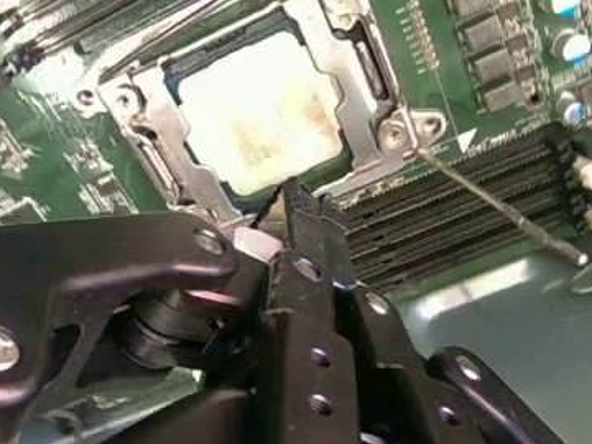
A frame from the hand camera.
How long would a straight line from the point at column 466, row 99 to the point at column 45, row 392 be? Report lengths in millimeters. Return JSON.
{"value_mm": 162}
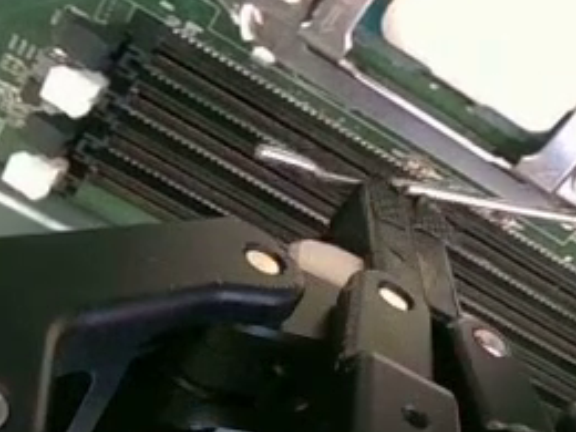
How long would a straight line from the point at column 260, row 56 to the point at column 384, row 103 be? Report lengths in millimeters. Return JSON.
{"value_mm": 25}
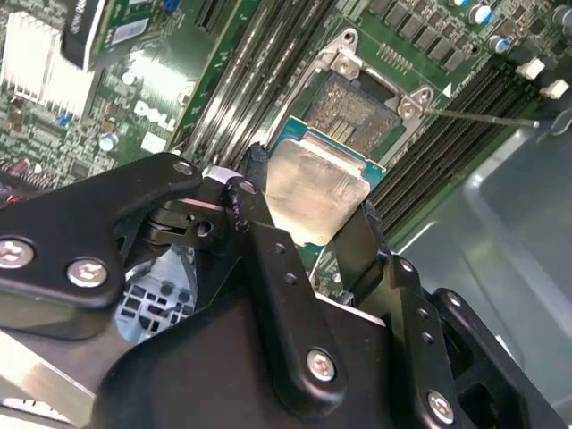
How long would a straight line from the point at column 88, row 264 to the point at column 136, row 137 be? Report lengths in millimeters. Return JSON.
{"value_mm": 180}
